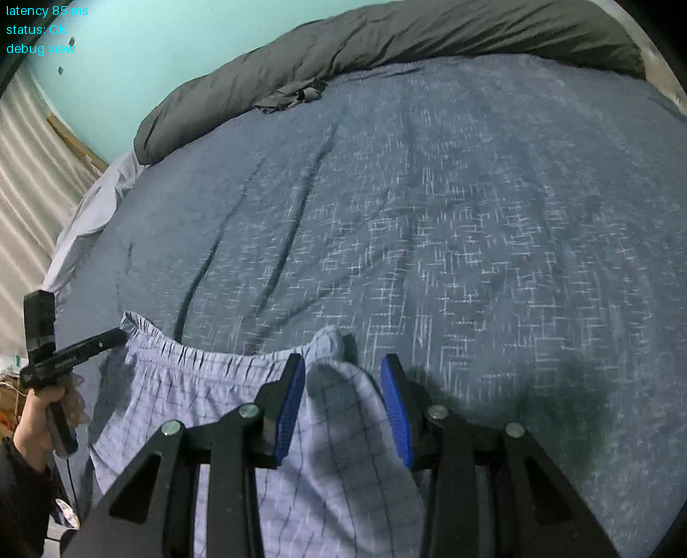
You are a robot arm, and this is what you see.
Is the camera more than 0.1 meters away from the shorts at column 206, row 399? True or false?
true

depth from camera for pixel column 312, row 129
0.356 meters

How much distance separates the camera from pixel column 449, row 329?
0.145 meters

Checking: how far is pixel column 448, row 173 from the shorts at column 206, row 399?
0.273 meters

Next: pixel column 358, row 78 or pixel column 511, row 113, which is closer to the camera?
pixel column 511, row 113

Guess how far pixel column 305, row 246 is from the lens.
0.221 meters

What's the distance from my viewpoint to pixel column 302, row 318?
0.186 meters

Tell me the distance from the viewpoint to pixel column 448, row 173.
0.203 meters

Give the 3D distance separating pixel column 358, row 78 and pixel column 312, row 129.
0.241 meters

